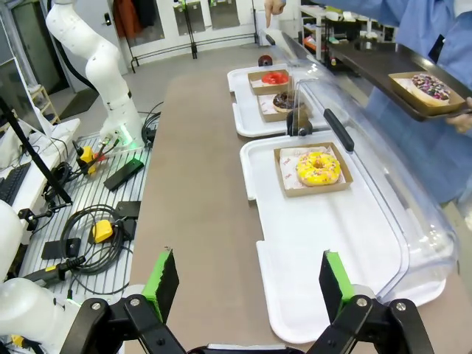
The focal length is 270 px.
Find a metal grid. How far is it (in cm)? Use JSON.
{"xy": [87, 191], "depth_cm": 85.7}
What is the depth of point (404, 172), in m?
0.297
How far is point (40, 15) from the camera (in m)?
3.049
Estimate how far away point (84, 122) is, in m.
2.761
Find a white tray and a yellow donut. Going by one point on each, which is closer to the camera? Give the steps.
White tray: pixel (349, 221), depth ≈ 46.5 cm
Yellow donut: pixel (318, 169), depth ≈ 52.4 cm
Depths: 46.5 < 52.4
Closer to the camera: white tray
